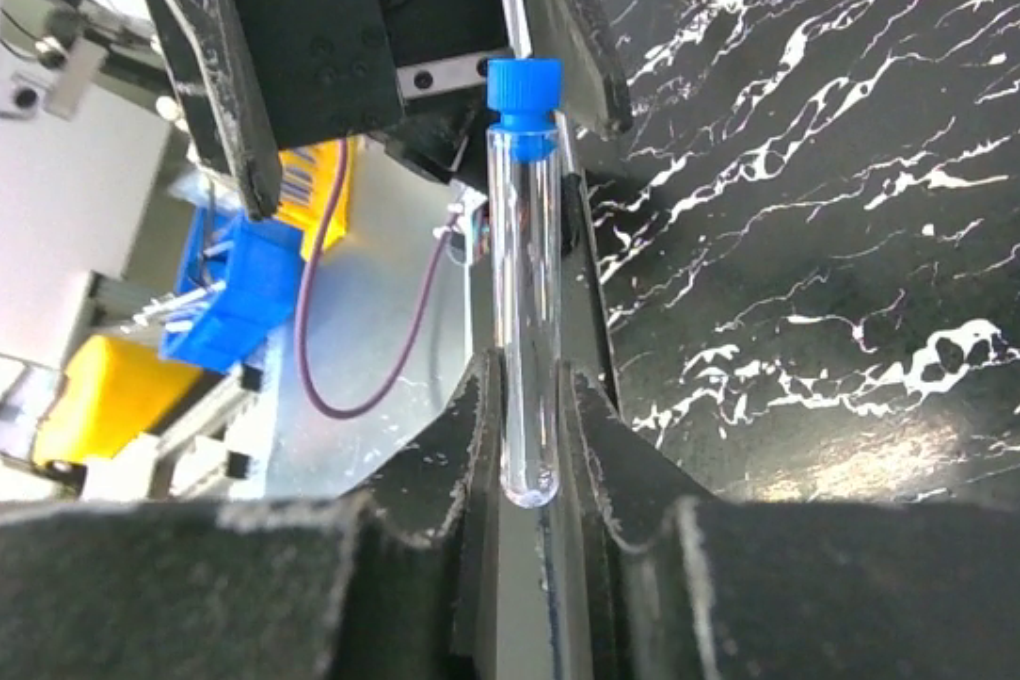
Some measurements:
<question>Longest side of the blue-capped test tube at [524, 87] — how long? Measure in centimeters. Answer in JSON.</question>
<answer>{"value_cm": 8.1}</answer>
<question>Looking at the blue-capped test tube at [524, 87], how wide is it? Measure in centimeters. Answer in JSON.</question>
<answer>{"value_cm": 1.2}</answer>
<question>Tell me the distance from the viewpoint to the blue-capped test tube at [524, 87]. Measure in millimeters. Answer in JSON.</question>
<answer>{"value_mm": 122}</answer>
